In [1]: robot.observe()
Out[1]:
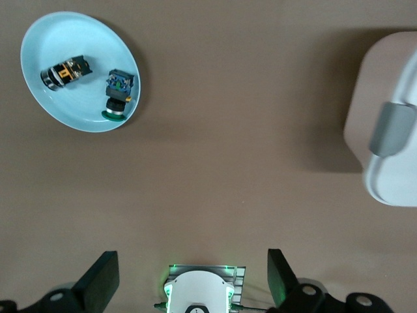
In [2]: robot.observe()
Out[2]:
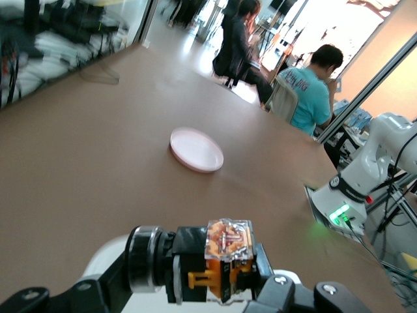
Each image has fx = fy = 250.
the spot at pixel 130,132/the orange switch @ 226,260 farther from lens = the spot at pixel 130,132
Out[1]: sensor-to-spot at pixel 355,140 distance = 15.4 inches
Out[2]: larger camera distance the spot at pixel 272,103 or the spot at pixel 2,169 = the spot at pixel 272,103
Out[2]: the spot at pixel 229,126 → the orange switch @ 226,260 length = 40.3 inches
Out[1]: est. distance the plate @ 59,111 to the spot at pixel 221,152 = 11.7 inches
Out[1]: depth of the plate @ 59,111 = 17.2 inches
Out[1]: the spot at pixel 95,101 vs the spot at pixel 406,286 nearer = the spot at pixel 95,101
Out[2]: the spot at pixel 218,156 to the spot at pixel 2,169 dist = 22.3 inches
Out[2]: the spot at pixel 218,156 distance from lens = 33.5 inches
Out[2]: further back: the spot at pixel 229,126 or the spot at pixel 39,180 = the spot at pixel 229,126
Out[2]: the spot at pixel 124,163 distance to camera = 25.5 inches
